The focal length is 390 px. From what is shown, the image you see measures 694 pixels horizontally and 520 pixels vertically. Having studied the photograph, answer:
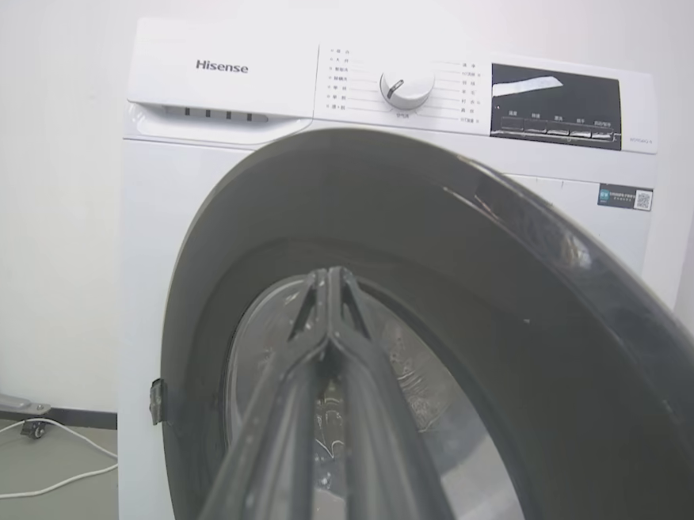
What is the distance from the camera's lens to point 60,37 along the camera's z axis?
2.956 feet

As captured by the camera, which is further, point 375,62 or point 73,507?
point 73,507

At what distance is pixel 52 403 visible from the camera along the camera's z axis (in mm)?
1051

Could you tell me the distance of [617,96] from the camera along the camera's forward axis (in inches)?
17.96

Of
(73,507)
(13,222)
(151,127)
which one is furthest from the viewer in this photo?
(13,222)

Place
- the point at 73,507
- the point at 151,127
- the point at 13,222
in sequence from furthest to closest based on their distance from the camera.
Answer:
the point at 13,222
the point at 73,507
the point at 151,127

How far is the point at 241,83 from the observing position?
1.375 feet

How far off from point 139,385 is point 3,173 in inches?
35.46

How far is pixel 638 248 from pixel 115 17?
1.17 meters

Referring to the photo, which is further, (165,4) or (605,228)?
(165,4)

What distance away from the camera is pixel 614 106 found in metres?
0.46

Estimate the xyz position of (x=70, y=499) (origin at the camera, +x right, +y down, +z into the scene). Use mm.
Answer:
(-613, 533, 820)

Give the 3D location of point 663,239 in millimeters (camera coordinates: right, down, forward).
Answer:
(887, -58, 1084)

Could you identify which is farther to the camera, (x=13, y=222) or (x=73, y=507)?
(x=13, y=222)

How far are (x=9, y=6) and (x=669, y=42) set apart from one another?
1.69 metres

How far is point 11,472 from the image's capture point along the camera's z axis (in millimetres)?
871

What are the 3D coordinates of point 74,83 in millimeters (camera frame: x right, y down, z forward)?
(-677, -440, 924)

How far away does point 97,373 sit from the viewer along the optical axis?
41.27 inches

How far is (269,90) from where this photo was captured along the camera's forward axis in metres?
0.42

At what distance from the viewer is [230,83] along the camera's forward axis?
16.47 inches

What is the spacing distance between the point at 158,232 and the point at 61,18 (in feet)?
2.89

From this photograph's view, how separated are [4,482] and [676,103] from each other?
6.381 feet

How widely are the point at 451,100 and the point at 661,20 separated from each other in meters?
1.02
